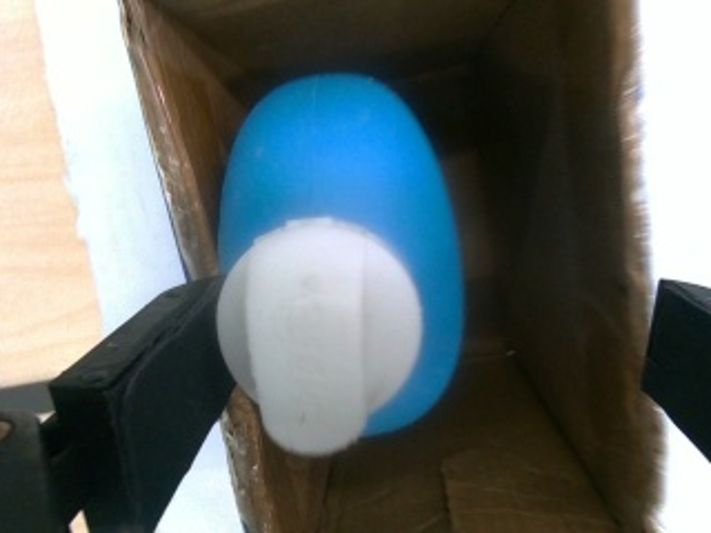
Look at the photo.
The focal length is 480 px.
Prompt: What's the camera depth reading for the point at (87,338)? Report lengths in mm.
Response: About 309 millimetres.

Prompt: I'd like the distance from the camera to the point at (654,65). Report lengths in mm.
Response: About 243 millimetres.

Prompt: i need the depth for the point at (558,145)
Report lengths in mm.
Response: About 135 millimetres.

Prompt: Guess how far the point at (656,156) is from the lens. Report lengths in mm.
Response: About 250 millimetres.

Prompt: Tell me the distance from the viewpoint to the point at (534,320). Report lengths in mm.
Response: About 188 millimetres.

